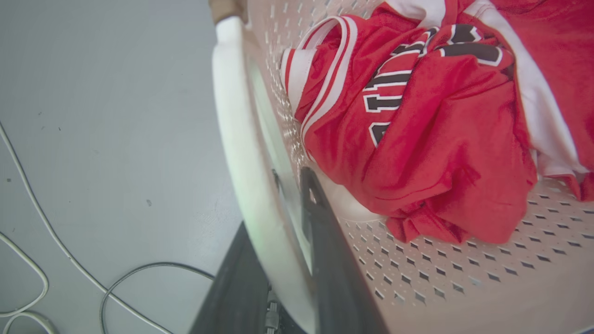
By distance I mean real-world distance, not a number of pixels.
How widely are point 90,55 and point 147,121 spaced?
0.601 ft

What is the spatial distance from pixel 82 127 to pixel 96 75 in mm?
111

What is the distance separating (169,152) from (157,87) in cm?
13.4

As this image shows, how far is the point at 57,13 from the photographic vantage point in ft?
1.435

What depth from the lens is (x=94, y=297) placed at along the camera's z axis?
47.1 cm

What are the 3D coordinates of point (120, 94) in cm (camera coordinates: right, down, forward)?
(-35.7, -13.0, 45.3)

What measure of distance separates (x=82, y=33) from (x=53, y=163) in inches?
11.04

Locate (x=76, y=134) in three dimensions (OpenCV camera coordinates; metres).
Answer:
(-0.457, -0.050, 0.455)

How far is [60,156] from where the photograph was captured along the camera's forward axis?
45.6cm

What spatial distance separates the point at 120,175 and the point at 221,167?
21.2 cm

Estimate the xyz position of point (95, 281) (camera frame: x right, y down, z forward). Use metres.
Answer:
(-0.434, 0.267, 0.467)

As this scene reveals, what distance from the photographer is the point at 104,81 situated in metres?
0.451

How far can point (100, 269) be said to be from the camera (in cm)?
46.9

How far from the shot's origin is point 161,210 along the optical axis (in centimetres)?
46.3

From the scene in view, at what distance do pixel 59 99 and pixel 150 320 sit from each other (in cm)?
51.3

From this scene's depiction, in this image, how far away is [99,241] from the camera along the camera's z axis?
465 millimetres

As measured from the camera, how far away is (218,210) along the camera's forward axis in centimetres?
46.5

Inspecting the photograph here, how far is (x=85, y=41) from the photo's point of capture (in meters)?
0.445
